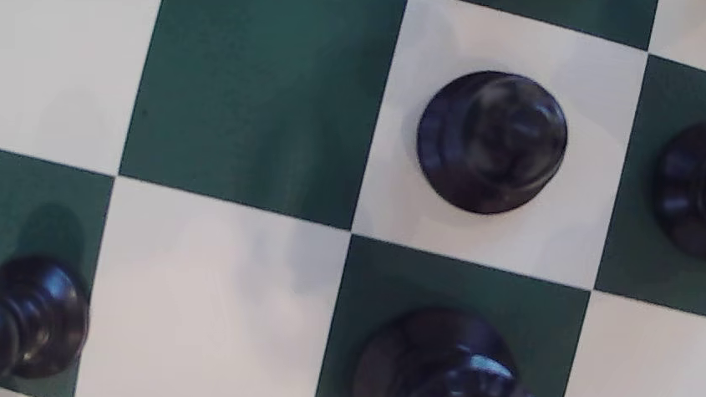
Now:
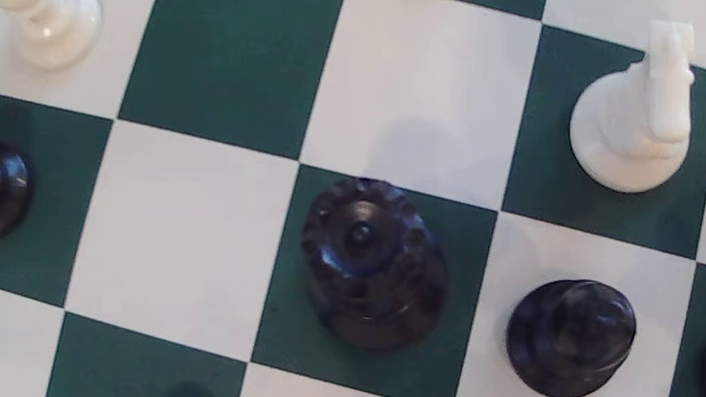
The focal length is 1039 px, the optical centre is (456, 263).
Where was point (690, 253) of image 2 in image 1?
[641, 43]
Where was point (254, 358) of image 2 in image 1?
[122, 171]
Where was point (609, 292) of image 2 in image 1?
[535, 92]
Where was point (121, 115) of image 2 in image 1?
out of view
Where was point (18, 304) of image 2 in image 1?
out of view
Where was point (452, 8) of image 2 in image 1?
out of view
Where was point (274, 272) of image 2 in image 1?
[146, 70]
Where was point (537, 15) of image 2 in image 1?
out of view
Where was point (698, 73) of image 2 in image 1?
out of view
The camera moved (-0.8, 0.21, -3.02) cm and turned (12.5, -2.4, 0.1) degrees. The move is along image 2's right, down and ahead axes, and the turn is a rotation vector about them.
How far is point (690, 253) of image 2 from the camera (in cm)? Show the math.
In image 1: (641, 43)
Lens distortion: too large to triangulate
Estimated depth ≈ 18.5 cm
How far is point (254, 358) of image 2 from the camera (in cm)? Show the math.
In image 1: (122, 171)
Lens distortion: too large to triangulate
Estimated depth ≈ 18.1 cm
